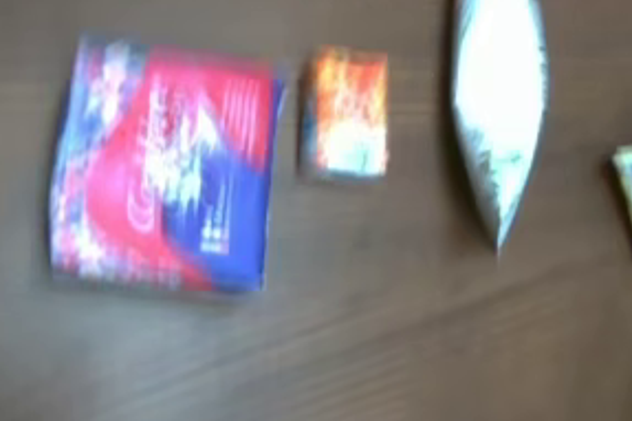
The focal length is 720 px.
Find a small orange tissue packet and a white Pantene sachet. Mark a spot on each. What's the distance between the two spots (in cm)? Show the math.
Small orange tissue packet: at (349, 87), depth ≈ 46.6 cm
White Pantene sachet: at (498, 42), depth ≈ 48.3 cm
Gap in the image plane ≈ 10.9 cm
Depth gap = 48.3 − 46.6 = 1.7 cm
Straight-line distance = √(gap in the image plane² + depth gap²) = √(10.9² + 1.7²) = 11.0 cm
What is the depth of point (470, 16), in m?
0.493
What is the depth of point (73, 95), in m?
0.390
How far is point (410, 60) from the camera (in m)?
0.517
